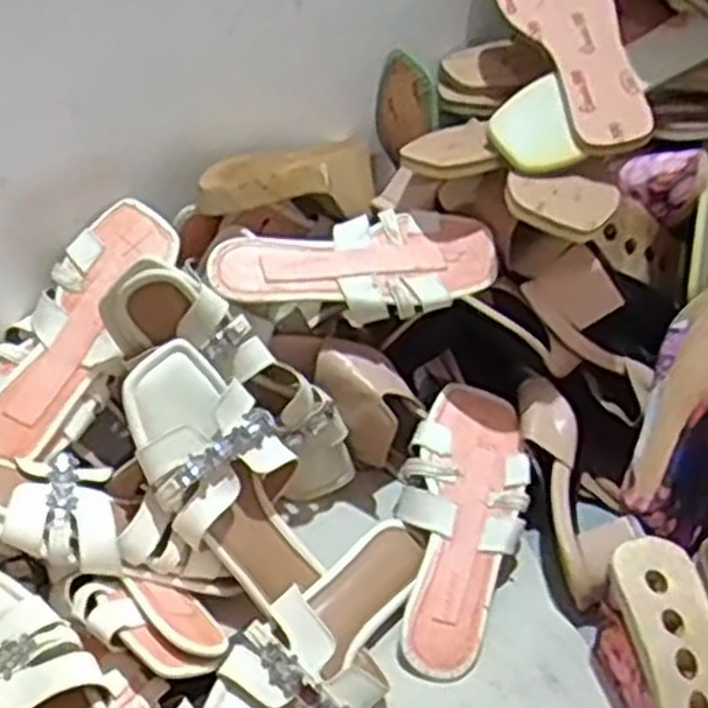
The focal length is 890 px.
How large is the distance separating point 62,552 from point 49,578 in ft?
0.15

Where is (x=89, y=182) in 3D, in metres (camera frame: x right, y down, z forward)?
(-0.210, -0.134, 0.709)

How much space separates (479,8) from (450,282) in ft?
0.97

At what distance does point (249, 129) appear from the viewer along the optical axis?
2.602 ft

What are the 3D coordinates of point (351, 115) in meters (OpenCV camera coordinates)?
(-0.004, -0.220, 0.866)

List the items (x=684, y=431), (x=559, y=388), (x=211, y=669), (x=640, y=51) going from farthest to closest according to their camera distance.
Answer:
(x=640, y=51), (x=559, y=388), (x=684, y=431), (x=211, y=669)

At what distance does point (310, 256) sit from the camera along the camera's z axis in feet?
2.37

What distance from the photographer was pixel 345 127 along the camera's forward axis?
34.18 inches

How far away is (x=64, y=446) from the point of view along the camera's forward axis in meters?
0.67

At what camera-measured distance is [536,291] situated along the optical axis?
2.368ft

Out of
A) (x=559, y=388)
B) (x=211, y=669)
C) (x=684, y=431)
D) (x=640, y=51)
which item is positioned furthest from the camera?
(x=640, y=51)

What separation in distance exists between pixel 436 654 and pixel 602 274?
1.015ft

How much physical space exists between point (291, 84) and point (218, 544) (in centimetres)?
41.0

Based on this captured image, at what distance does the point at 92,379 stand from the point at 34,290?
0.311 ft

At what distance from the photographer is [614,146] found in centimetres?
73.7

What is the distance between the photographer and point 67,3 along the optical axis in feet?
2.09

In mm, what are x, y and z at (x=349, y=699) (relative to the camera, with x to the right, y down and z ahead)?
(-3, 230, 577)

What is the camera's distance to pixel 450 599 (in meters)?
0.66

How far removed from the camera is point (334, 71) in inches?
32.68

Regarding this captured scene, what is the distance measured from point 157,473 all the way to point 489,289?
1.051 feet

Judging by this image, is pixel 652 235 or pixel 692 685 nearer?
pixel 692 685

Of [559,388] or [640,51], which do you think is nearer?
[559,388]
